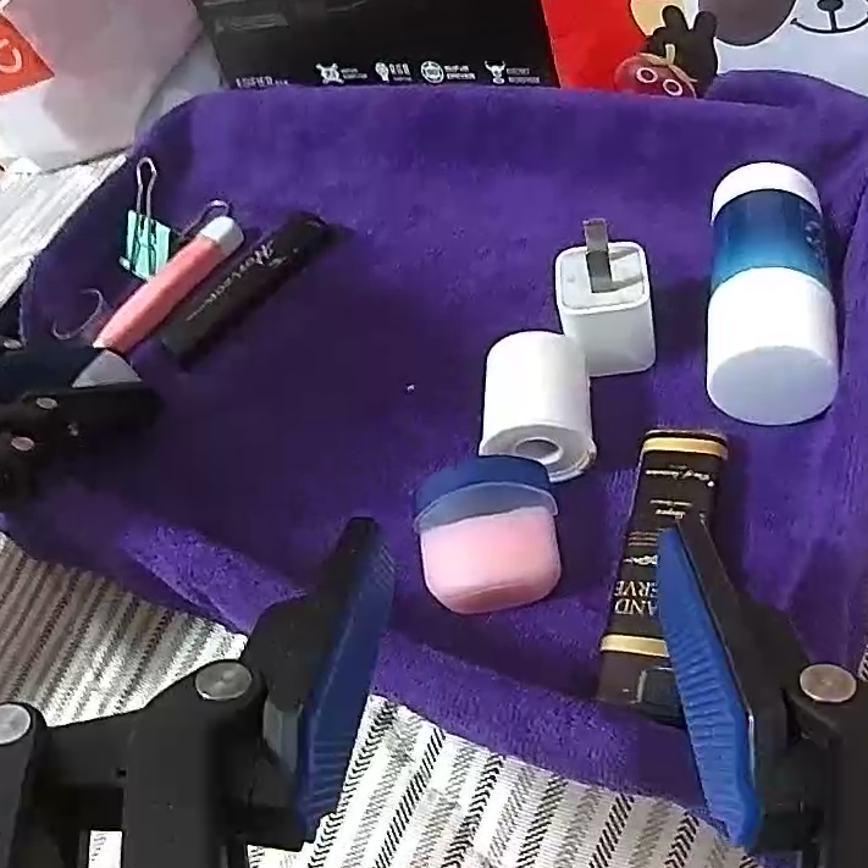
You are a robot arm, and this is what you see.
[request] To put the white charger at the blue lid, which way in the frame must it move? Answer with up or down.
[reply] down
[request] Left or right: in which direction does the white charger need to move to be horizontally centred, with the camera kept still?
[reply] left
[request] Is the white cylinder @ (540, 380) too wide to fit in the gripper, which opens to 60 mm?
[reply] no
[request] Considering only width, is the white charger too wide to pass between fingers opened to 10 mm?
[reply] yes
